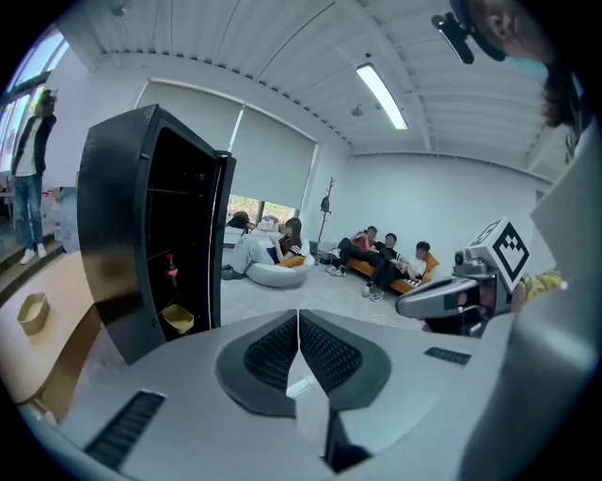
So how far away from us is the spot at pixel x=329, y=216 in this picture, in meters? Close to 3.311 m.
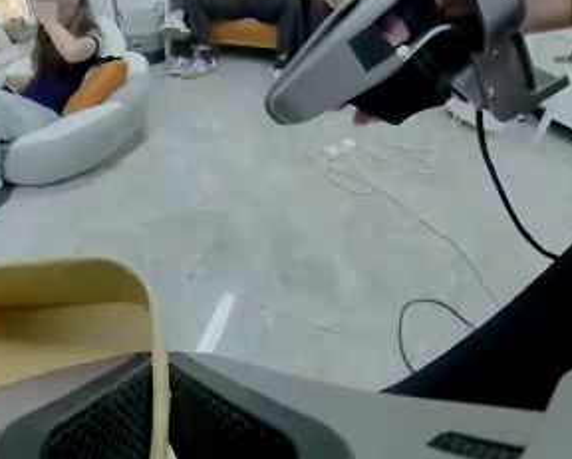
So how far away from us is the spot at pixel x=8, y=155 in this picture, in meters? Close to 0.761 m.
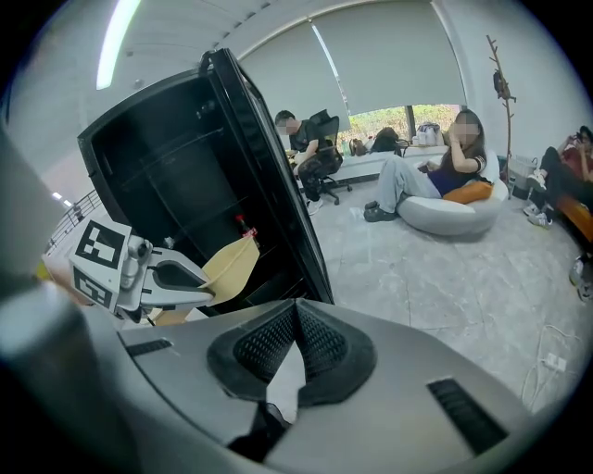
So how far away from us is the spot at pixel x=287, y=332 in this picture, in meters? Close to 0.091 m.
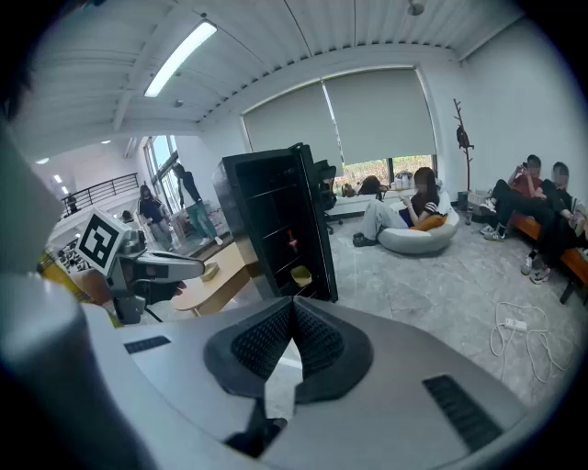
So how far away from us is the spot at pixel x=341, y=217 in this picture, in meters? Close to 2.384 m.
